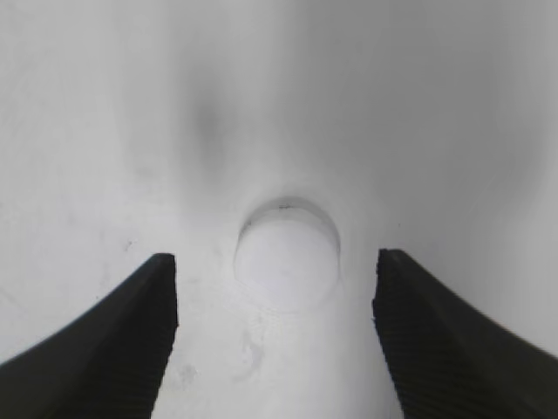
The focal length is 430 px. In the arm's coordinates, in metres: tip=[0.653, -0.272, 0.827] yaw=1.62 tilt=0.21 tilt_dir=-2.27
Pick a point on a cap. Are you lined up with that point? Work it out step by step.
Cap: pixel (287, 253)
Spot straight below the gripper: (289, 238)
Offset right in the image ≈ -0.001 m
Offset up in the image ≈ -0.006 m
Image right, in the arm's axes = (cos(yaw), sin(yaw)) = (cos(1.62), sin(1.62)) = (-0.049, 0.999)
Image up, in the arm's axes = (-sin(yaw), cos(yaw)) = (-0.999, -0.049)
Move = offset right × image right + offset up × image up = -0.001 × (-0.049, 0.999) + (-0.006) × (-0.999, -0.049) = (0.006, -0.001) m
Target = tip + move = (0.653, -0.272) + (0.006, -0.001) = (0.659, -0.273) m
Distance to move = √(0.006² + (-0.001)²) = 0.006 m
Lined up (within 0.02 m)? 0.006 < 0.02, so yes
